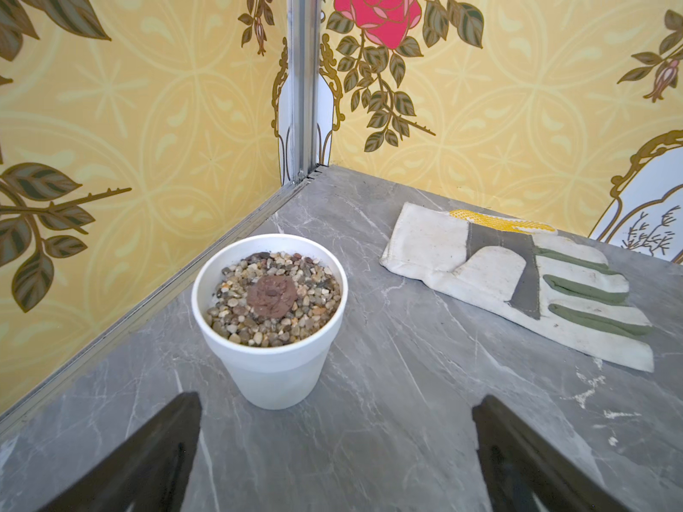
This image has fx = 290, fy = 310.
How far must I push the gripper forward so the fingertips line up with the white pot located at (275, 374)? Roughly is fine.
2 inches
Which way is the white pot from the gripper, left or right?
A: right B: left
B: left
